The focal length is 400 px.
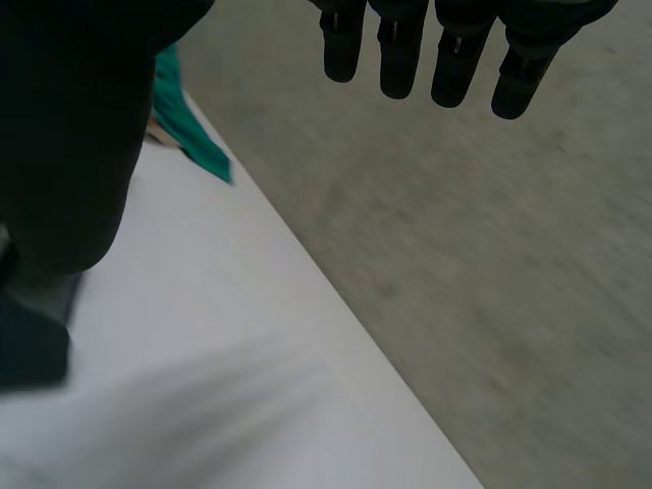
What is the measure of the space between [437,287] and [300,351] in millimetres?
257

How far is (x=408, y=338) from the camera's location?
2.072 feet

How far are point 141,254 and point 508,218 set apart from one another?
1.580 feet

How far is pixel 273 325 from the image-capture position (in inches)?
18.29

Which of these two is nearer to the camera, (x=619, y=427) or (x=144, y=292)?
(x=144, y=292)

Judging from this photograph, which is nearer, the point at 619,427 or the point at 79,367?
the point at 79,367

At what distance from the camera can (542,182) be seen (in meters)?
0.56

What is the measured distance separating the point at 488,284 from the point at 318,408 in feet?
1.03

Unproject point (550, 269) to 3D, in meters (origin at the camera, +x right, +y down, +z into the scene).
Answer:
(0.313, 0.039, 0.547)

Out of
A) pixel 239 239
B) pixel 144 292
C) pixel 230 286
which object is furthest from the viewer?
pixel 239 239

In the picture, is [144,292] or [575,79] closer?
[144,292]

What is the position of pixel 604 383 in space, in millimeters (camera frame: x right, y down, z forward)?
(365, 184, 514)

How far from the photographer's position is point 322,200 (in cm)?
70.8

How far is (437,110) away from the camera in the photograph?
0.62 meters

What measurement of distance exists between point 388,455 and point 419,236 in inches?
12.47

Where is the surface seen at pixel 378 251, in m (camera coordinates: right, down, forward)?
(0.092, 0.016, 0.659)

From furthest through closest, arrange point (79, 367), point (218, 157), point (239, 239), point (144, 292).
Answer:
point (218, 157)
point (239, 239)
point (144, 292)
point (79, 367)

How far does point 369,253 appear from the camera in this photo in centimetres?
66.6

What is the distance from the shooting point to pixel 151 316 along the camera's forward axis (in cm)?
33.8

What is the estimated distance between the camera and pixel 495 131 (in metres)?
0.58

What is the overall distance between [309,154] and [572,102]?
0.41 meters

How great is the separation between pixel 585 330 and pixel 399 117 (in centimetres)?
40.8

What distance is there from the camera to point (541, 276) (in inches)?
21.70
